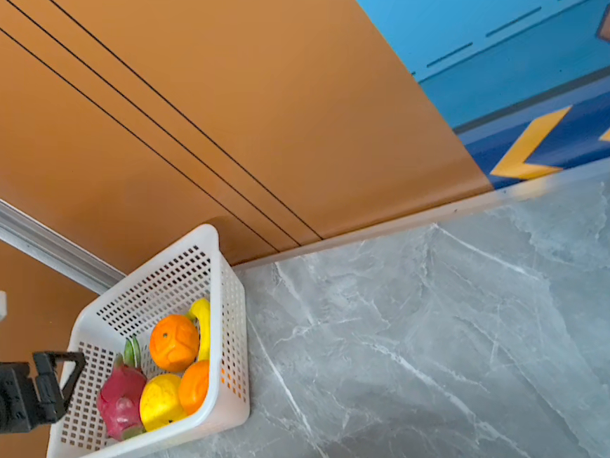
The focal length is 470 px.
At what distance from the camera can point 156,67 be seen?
46.2 centimetres

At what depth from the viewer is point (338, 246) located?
63.6cm

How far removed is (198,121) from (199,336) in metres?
0.304

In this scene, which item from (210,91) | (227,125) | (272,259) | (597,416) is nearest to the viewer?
(597,416)

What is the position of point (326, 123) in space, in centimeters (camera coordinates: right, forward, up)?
(1.5, 51.7, 9.9)

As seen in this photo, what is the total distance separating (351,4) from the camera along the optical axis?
0.413 m

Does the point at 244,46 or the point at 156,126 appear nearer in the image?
the point at 244,46

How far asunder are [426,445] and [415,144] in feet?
0.874

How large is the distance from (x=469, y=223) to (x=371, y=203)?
0.110m

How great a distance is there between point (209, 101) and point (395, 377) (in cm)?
31.8

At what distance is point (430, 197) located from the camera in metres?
0.599

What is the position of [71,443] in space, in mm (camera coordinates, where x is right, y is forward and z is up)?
(-343, 631, -303)

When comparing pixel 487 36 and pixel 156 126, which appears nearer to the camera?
pixel 487 36

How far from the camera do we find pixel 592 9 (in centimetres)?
42.1

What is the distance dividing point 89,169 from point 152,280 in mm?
190

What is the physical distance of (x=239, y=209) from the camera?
647 millimetres

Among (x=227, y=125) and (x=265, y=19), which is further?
(x=227, y=125)

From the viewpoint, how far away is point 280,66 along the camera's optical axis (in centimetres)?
46.0

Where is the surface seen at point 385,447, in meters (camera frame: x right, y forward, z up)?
(0.068, 0.475, -0.190)

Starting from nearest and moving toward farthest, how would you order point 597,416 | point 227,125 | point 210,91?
point 597,416, point 210,91, point 227,125

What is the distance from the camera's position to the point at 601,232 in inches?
18.81

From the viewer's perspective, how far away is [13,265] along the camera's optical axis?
0.704 metres

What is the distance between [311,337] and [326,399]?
0.074 metres
